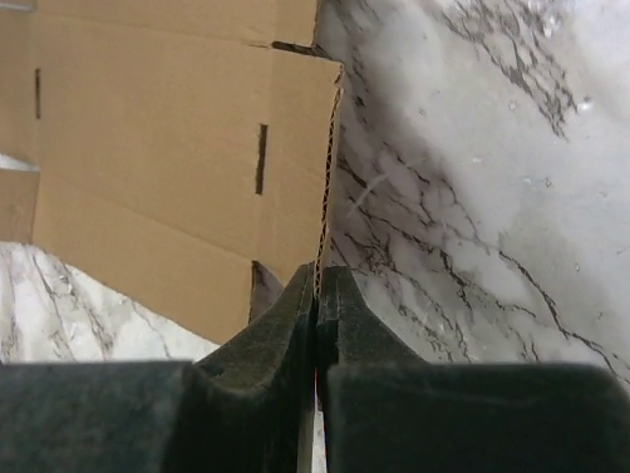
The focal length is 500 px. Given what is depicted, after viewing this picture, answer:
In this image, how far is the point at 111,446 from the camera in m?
0.03

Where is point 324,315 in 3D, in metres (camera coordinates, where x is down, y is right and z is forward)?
(0.016, 0.002, 0.102)

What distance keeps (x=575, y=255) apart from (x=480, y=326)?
1.71 inches

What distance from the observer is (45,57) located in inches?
11.02

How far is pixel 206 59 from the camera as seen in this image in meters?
0.21

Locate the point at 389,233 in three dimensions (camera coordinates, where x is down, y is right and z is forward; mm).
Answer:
(-1, 30, 199)

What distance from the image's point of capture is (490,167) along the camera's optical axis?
6.91 inches

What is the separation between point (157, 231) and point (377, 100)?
0.420 ft

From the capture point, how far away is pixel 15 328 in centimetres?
34.3

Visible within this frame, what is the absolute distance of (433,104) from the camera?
0.18 m

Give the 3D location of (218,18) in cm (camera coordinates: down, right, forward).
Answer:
(-9.1, -4.0, 20.3)

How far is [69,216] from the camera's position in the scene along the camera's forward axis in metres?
0.29

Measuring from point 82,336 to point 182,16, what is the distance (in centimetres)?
19.9

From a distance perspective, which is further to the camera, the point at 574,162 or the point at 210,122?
the point at 210,122

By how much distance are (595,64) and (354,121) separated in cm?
9.0

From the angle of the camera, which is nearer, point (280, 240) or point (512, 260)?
point (512, 260)

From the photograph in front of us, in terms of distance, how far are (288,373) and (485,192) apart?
4.99 inches

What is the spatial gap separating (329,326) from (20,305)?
312 millimetres

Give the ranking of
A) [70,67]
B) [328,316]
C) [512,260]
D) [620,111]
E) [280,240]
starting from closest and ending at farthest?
[328,316]
[620,111]
[512,260]
[280,240]
[70,67]

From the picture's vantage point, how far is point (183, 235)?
0.24m

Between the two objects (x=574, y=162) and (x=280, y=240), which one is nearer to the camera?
(x=574, y=162)

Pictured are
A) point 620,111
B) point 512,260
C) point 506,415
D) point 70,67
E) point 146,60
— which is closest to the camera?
point 506,415

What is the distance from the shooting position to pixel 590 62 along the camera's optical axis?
0.15 m
